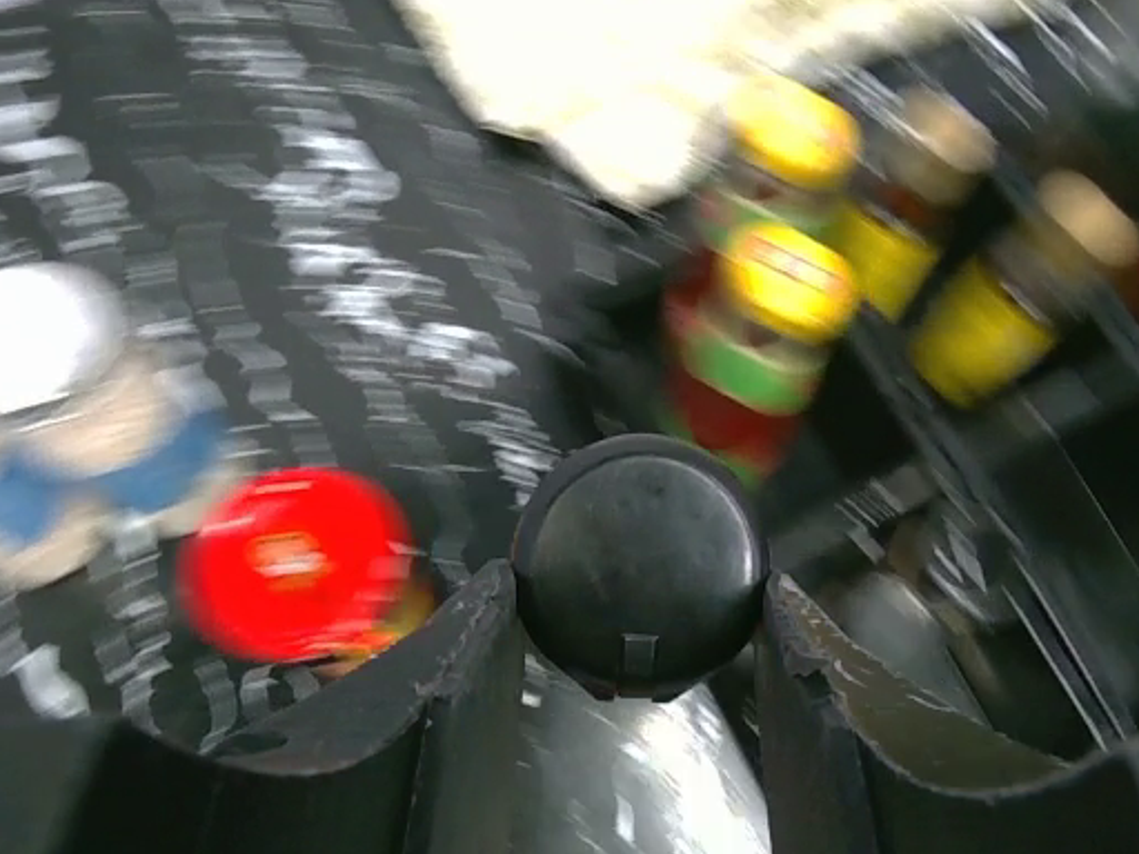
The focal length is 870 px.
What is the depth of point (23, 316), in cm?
28.9
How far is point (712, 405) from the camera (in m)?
0.342
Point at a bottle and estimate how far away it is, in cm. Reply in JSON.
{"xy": [995, 321], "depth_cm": 40.5}
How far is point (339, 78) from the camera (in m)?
0.514
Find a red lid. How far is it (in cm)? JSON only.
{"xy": [296, 561], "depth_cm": 28.7}
